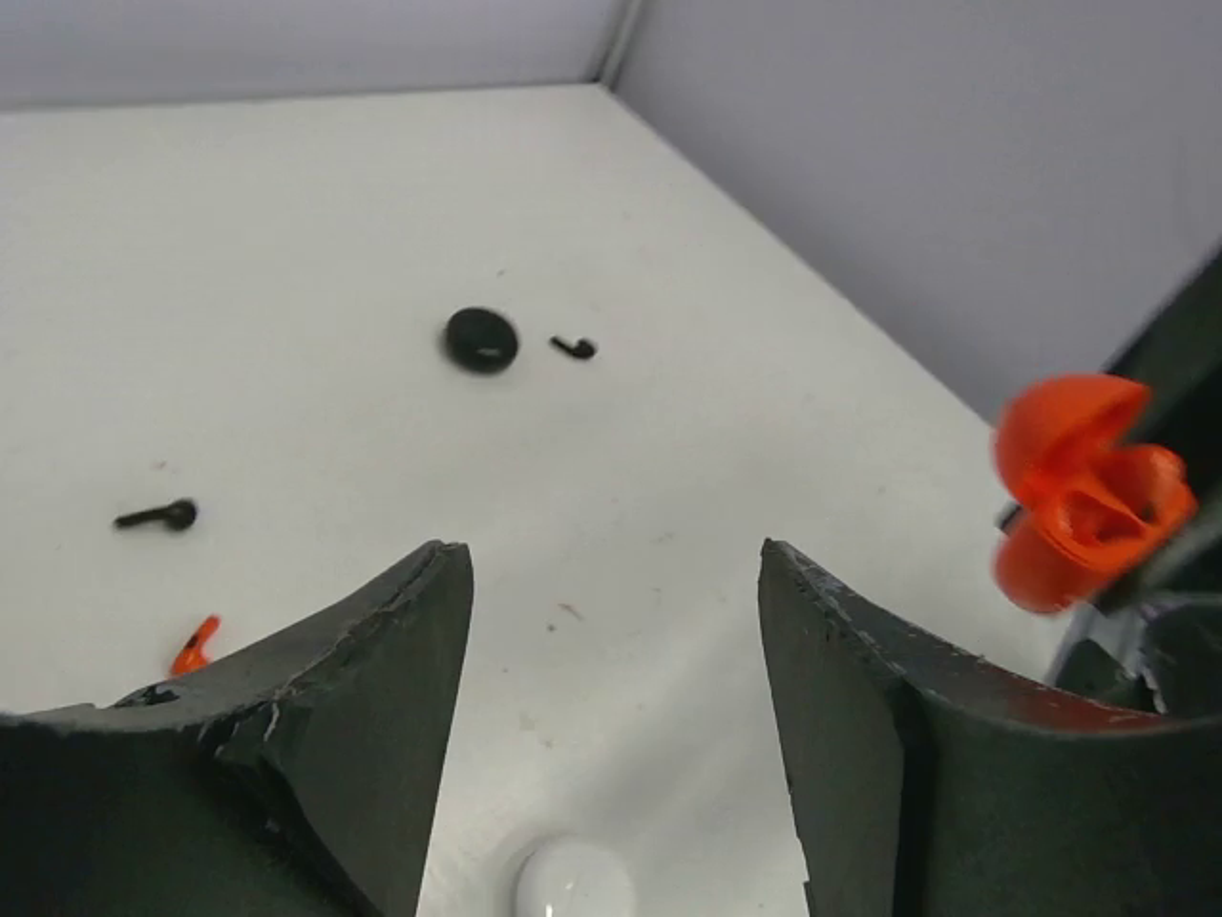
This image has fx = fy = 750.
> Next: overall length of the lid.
34mm.
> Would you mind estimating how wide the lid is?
20mm.
